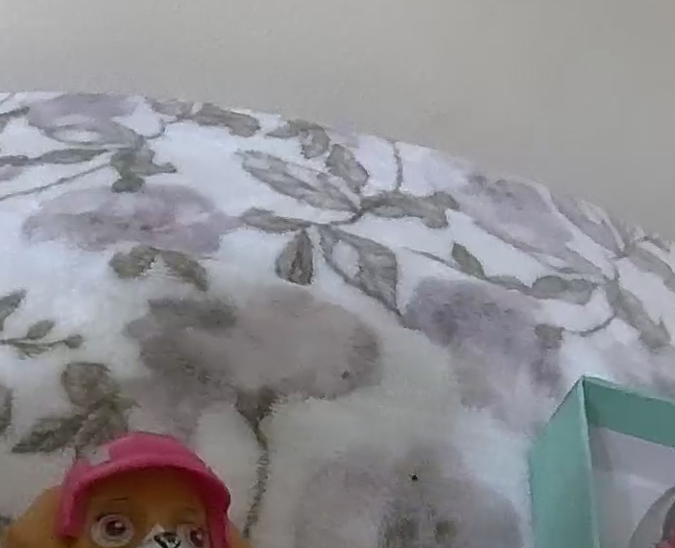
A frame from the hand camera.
Operator: So how far away from us is point (309, 345) in this picture?
1. 16.9 cm
2. 10.6 cm
Robot: 1
Operator: So how far away from us is point (445, 301) in this picture?
1. 42.4 cm
2. 19.7 cm
Robot: 2
Operator: So how far away from us is point (290, 211) in this picture?
1. 43.9 cm
2. 22.6 cm
Robot: 2
